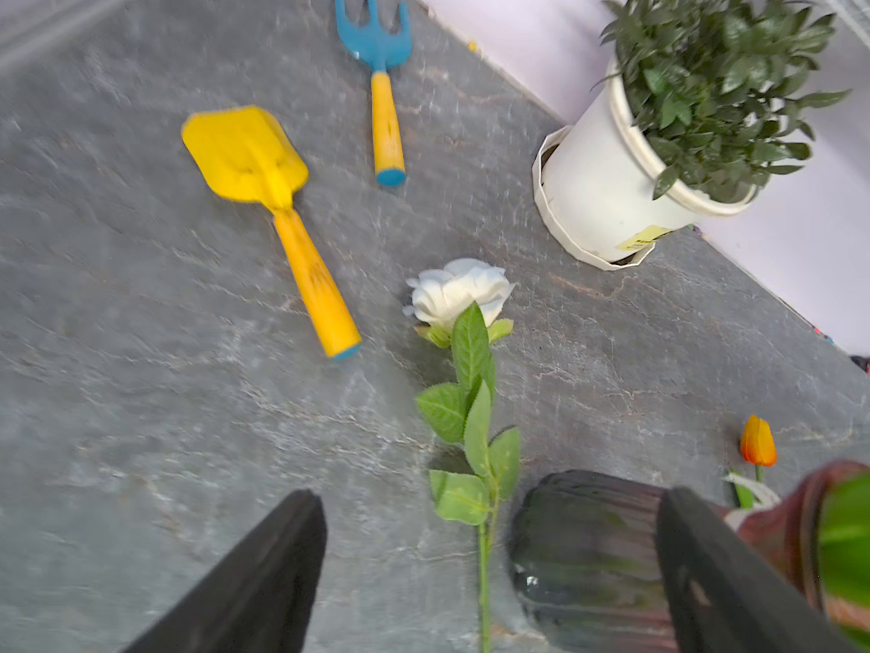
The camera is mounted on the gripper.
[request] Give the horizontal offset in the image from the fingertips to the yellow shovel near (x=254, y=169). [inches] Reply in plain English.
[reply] The lateral shift required before the jaws line up with the yellow shovel near (x=254, y=169) is 6 inches to the left.
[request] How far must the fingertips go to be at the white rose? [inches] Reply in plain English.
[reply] Distance from the fingertips to the white rose: 8 inches.
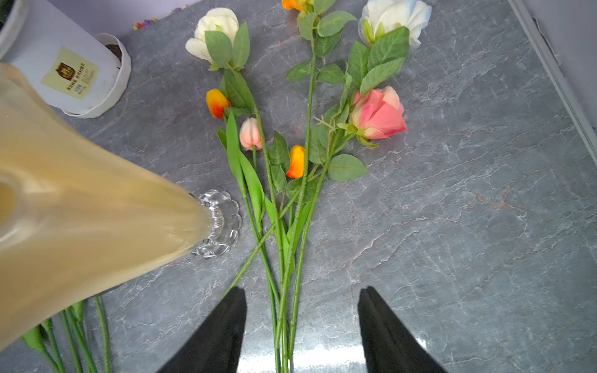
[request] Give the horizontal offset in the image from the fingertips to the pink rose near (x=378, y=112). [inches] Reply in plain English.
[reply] The lateral shift required before the jaws line up with the pink rose near (x=378, y=112) is 3 inches to the right.
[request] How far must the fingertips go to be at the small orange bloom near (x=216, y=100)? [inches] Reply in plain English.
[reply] Distance from the fingertips to the small orange bloom near (x=216, y=100): 12 inches.
